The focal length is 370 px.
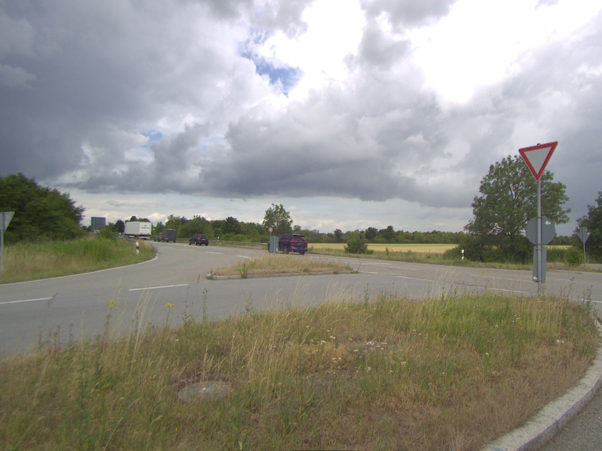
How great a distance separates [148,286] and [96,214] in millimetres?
59395

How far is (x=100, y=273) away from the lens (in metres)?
13.7

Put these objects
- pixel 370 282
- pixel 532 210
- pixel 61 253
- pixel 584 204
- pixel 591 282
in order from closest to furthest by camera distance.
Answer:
pixel 370 282 → pixel 591 282 → pixel 61 253 → pixel 532 210 → pixel 584 204

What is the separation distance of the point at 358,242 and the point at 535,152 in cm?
3557

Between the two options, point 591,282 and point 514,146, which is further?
point 591,282

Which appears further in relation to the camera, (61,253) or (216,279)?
(61,253)

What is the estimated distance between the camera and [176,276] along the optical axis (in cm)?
1240

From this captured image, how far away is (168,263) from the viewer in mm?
17333

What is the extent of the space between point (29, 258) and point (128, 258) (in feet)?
14.9

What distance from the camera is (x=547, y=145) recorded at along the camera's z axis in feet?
23.9

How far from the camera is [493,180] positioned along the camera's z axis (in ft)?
99.1

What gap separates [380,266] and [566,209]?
19.7 meters

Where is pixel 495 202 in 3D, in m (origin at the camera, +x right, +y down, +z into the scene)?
(15.76, -1.83, 28.97)

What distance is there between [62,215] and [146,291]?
30410mm

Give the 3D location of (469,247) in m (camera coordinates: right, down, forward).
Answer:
(14.72, 1.80, 31.28)

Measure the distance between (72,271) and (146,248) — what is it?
12.9m

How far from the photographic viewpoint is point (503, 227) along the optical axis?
2692 cm

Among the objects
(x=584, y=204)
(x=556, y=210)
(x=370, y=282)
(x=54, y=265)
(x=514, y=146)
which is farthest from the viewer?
(x=584, y=204)

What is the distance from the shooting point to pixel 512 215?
88.5 ft

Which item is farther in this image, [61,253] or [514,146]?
[61,253]

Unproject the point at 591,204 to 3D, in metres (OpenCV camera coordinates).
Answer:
(30.79, -2.17, 37.25)

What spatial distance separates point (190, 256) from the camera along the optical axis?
2159cm

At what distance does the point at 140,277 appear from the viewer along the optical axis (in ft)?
40.0
